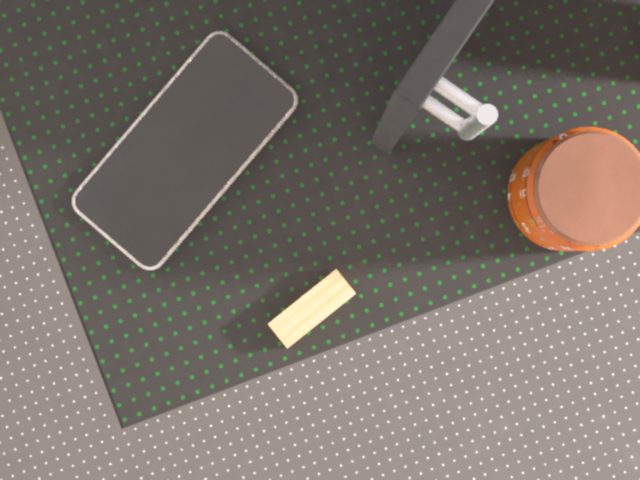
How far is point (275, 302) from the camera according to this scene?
1.378m

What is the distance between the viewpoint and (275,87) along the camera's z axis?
4.497ft

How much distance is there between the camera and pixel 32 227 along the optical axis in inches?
89.57

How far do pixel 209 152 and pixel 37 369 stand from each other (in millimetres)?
953

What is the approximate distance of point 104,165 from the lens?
137.0 centimetres

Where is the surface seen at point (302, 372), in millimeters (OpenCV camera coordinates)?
(-19, 142, 2274)

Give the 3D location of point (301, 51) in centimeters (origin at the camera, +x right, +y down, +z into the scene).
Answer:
(-1.2, -12.2, 137.9)

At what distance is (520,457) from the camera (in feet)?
7.460

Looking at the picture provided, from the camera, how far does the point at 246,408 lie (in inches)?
89.53

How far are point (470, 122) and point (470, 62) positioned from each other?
0.254 metres

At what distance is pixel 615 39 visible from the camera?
4.524 ft

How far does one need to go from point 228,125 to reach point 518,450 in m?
0.989

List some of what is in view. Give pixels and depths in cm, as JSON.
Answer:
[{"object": "block", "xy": [311, 308], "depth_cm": 135.9}, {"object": "phone", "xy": [184, 150], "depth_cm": 137.0}]

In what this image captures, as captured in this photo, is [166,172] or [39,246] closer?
[166,172]

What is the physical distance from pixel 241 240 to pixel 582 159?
257 mm

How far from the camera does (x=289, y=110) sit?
1371 millimetres

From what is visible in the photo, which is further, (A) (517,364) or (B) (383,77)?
(A) (517,364)
